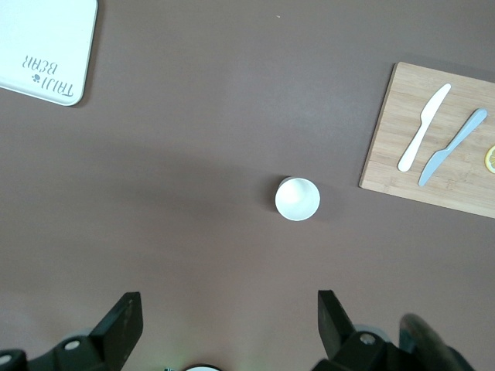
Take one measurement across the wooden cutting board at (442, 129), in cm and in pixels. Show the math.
True span ~ 23.8 cm
Edges: (426, 202), (455, 75)
Span in the image = sqrt((455 - 426)**2 + (202 - 75)**2) = 130 px
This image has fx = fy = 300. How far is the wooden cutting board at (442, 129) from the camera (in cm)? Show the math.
Distance from the camera = focal length * true span / span in the image = 300 * 23.8 / 130 = 54.9 cm
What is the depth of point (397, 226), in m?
0.607
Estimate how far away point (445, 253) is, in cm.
61.4
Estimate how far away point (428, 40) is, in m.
0.539
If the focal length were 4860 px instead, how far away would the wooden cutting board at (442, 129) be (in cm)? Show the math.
Distance from the camera = focal length * true span / span in the image = 4860 * 23.8 / 130 = 889.8 cm
